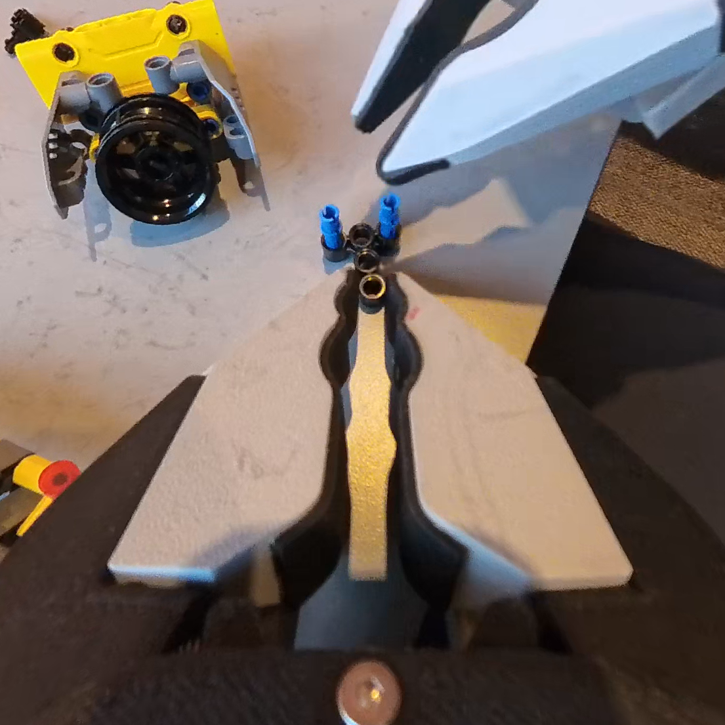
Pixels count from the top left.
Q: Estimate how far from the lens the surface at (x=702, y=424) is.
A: ~0.233 meters.
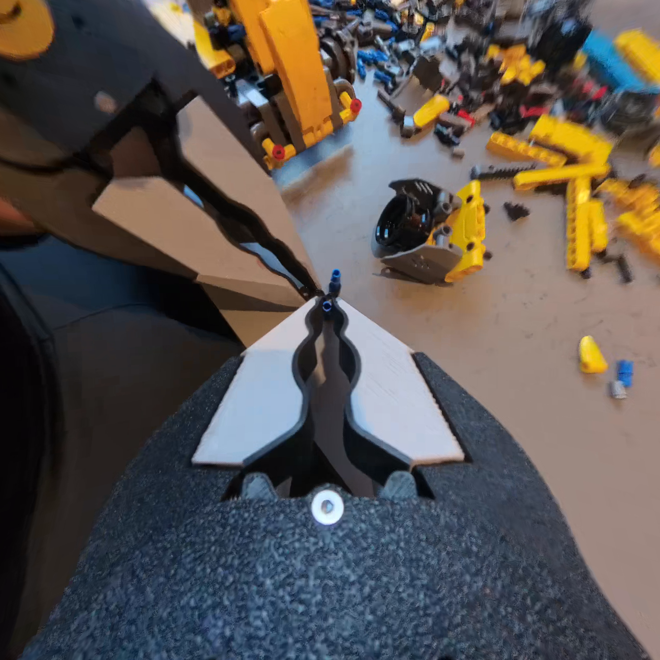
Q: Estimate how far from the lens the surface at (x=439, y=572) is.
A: ~0.044 meters.
